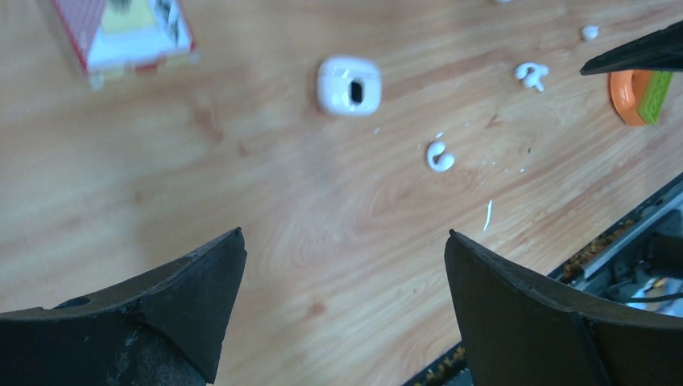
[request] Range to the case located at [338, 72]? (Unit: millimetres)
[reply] It's roughly 265mm from the lens.
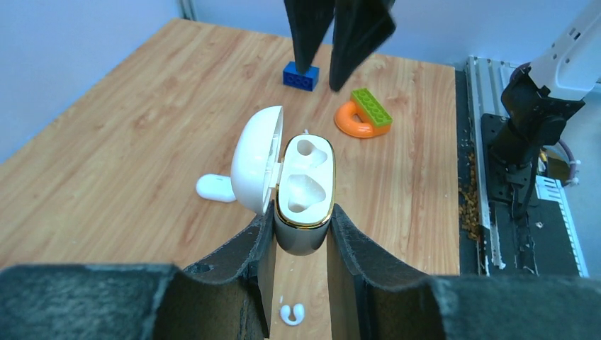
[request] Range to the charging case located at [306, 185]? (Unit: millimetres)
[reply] It's roughly 117mm from the lens.
